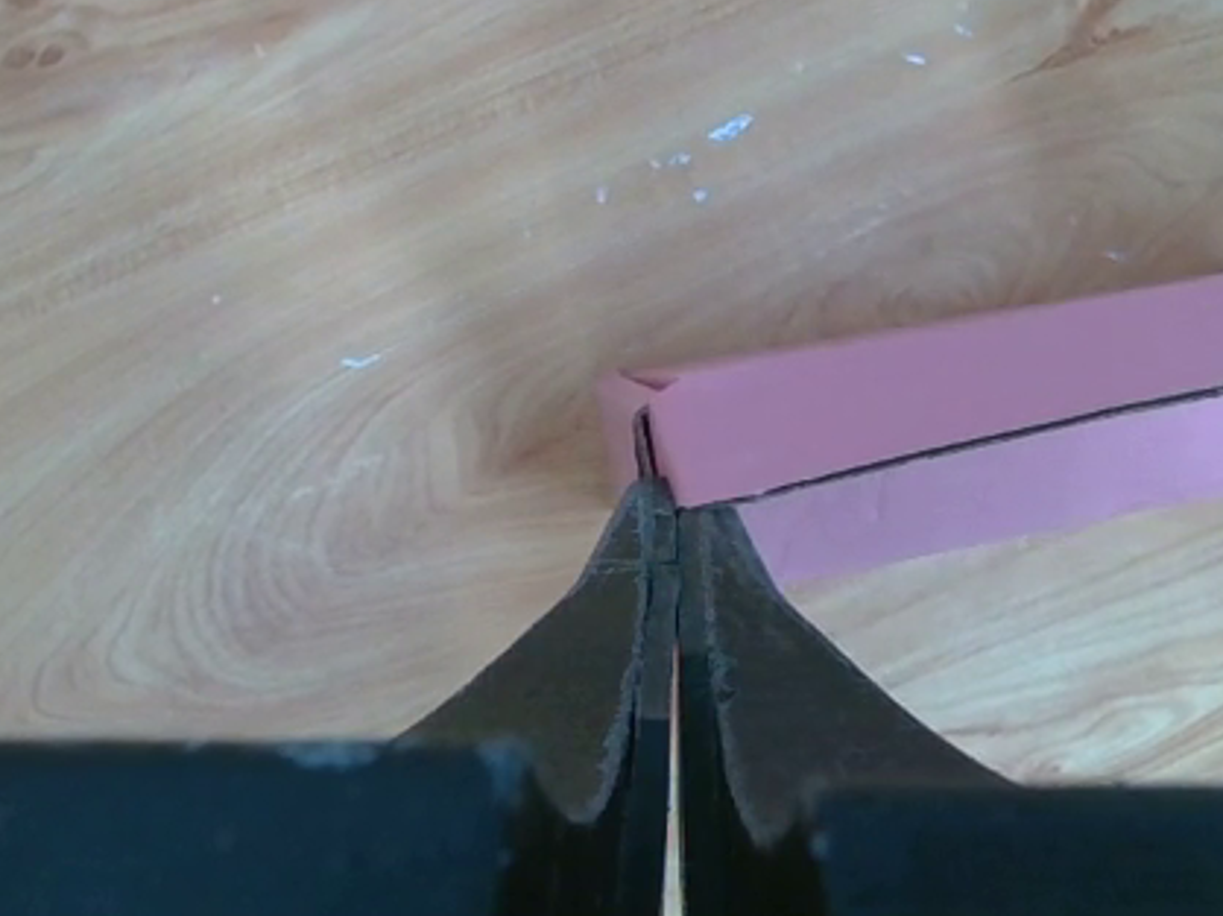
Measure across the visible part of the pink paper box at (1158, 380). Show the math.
Actual size ≈ 2.7 cm
Edge pixels: (1143, 290), (1178, 501)
Apparent size = sqrt((1178 - 1143)^2 + (501 - 290)^2) = 214 px
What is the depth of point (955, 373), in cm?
14.9
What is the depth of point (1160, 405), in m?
0.142
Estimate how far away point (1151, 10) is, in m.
0.245
